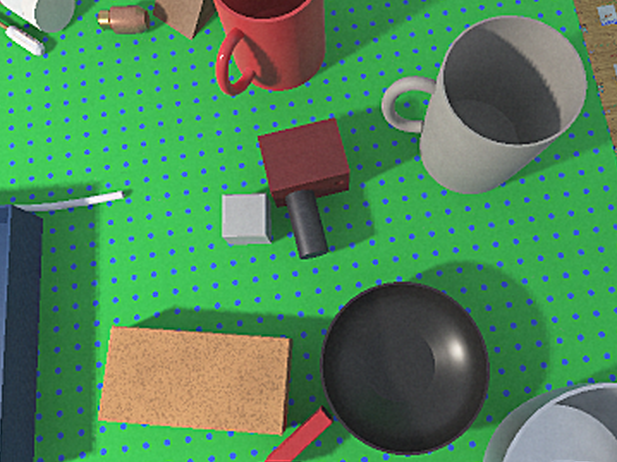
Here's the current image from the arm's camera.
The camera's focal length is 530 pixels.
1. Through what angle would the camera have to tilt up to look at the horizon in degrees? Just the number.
77
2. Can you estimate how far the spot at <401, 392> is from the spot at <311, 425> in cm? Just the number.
7.9
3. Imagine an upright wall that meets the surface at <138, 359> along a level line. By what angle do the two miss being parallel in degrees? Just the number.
90
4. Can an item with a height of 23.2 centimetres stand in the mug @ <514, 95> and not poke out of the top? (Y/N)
N
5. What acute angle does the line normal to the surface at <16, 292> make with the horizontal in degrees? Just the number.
1
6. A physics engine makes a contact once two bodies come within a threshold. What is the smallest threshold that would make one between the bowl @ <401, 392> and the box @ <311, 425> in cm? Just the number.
0.5
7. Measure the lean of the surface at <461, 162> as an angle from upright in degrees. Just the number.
2
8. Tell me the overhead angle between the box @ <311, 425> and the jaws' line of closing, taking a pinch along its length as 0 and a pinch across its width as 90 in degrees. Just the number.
42
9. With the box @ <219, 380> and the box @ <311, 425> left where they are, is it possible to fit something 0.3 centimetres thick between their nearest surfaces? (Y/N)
Y
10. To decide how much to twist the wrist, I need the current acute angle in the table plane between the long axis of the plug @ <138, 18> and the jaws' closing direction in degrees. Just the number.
0
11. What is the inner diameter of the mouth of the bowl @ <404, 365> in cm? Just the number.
12.3
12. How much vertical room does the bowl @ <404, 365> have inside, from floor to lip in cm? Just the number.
3.4
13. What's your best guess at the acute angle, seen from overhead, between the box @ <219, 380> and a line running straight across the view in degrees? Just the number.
4
